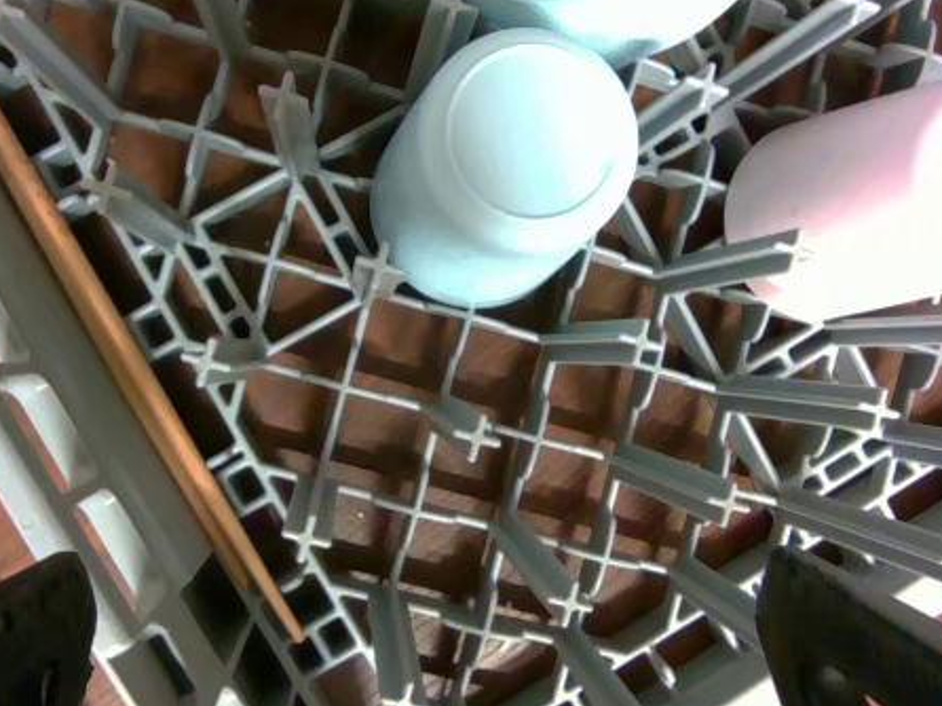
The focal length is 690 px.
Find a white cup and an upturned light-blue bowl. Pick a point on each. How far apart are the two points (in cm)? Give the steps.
White cup: pixel (924, 182), depth ≈ 18.5 cm
Upturned light-blue bowl: pixel (512, 127), depth ≈ 16.9 cm
Offset across the image ≈ 11.5 cm
Depth offset = 18.5 - 16.9 = 1.6 cm
Distance = sqrt(offset across the image^2 + depth offset^2) = sqrt(11.5^2 + 1.6^2) = 11.6 cm
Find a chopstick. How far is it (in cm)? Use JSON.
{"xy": [102, 328], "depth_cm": 24.0}
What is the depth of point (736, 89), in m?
0.255
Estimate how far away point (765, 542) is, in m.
0.291
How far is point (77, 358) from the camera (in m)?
0.228
